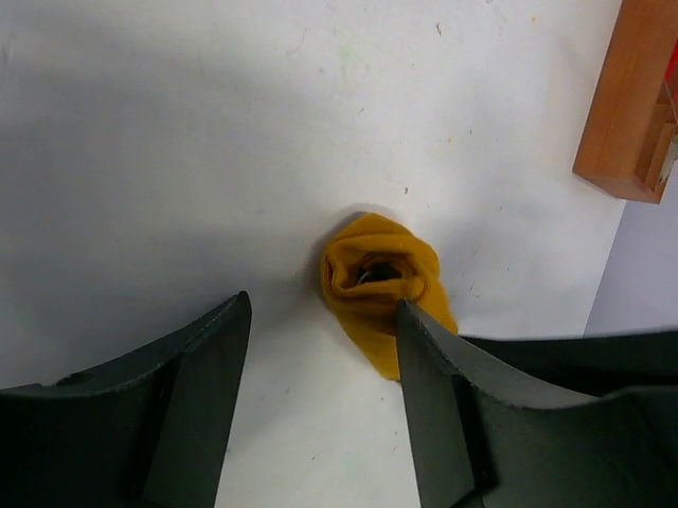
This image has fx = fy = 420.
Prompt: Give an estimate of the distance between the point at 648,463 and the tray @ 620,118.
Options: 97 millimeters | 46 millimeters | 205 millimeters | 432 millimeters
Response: 432 millimeters

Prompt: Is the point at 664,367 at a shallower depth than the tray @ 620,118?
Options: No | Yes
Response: Yes

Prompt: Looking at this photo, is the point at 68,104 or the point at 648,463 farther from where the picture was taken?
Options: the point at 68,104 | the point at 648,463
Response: the point at 68,104

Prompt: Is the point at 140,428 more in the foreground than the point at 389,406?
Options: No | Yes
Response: Yes

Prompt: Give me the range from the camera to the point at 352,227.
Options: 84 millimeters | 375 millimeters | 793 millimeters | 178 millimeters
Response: 178 millimeters

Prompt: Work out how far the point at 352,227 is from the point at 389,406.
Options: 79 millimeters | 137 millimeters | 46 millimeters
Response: 137 millimeters

